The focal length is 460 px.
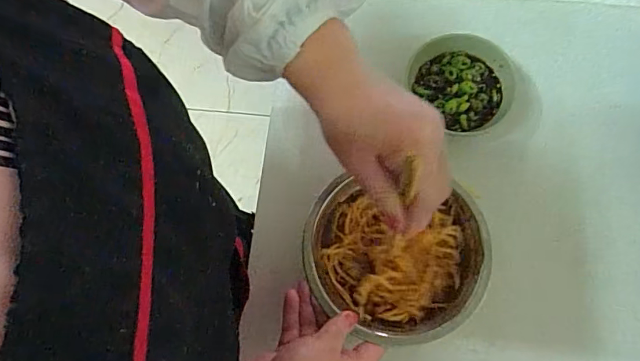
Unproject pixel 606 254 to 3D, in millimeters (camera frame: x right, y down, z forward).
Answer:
(298, 77, 489)

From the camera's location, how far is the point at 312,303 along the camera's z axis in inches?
17.10

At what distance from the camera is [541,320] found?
0.470 metres

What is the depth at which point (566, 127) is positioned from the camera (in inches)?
20.83

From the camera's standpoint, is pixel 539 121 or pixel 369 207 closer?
pixel 369 207

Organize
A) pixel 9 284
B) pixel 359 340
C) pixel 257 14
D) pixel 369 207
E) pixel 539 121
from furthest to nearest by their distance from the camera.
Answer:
1. pixel 539 121
2. pixel 369 207
3. pixel 359 340
4. pixel 257 14
5. pixel 9 284

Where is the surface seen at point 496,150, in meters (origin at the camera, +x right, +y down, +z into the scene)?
(0.193, -0.033, 0.512)

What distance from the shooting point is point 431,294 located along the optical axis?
1.447 feet

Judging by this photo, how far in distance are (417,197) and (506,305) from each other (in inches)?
9.79

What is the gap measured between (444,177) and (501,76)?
0.834 feet

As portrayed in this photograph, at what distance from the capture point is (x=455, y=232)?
0.457 meters

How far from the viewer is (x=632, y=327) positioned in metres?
0.465

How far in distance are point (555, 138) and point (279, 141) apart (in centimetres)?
31.3

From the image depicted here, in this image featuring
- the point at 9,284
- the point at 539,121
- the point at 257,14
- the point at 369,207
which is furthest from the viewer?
the point at 539,121

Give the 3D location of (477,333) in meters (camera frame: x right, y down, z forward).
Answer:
(0.158, 0.154, 0.469)

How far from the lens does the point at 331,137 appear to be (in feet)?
1.004

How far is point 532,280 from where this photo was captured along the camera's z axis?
483 millimetres

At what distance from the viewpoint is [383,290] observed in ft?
1.457

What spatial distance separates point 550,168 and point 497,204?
0.244 ft

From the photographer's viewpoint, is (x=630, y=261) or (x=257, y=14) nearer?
(x=257, y=14)

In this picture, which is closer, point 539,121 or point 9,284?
point 9,284

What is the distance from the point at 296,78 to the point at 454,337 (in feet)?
1.047

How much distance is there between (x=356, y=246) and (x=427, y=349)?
0.126 meters
